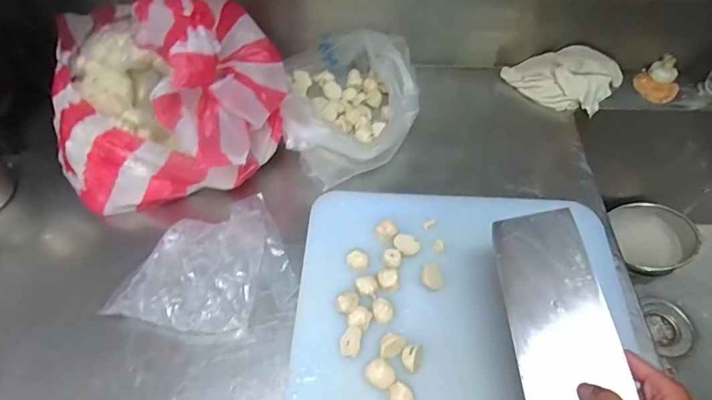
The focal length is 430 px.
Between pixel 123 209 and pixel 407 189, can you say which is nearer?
pixel 123 209

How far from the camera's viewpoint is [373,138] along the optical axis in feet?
2.217

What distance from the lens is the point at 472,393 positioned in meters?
0.476

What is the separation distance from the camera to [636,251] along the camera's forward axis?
912 mm

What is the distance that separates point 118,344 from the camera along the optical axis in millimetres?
525

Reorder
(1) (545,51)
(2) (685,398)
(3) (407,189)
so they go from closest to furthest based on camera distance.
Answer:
1. (2) (685,398)
2. (3) (407,189)
3. (1) (545,51)

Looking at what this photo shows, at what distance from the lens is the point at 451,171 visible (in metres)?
0.700

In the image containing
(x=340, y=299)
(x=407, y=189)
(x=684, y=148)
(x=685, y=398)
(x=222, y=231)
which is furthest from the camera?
(x=684, y=148)

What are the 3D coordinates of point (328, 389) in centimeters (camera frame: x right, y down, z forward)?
(-3.0, 20.6, 46.3)

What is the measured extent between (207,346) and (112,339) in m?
0.127

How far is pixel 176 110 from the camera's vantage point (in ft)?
1.631

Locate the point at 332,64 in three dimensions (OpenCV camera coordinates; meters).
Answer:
(-0.041, -0.237, 0.746)

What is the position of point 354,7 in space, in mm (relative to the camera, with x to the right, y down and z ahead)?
(-3, -348, 770)

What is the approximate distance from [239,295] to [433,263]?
23.8 cm

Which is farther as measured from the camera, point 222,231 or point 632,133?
point 632,133

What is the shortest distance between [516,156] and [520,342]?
0.347 metres

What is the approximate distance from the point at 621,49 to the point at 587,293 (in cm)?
55.8

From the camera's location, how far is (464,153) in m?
0.706

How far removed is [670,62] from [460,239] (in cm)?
54.0

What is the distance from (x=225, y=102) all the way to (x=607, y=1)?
2.094ft

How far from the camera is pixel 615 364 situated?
382mm

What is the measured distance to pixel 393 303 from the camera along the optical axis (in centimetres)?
52.0

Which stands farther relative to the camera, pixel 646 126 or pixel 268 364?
pixel 646 126
